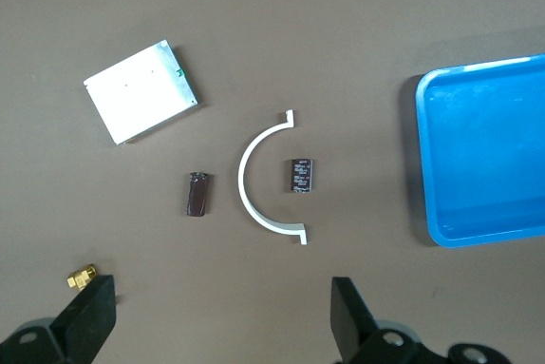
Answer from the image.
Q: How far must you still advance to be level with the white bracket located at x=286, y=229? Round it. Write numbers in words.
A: thirty-eight centimetres
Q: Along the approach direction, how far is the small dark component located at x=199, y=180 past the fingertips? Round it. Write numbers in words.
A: thirty-seven centimetres
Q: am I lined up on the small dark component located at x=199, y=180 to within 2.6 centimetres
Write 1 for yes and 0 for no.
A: 0
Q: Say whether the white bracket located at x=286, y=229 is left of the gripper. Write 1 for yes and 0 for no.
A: 0
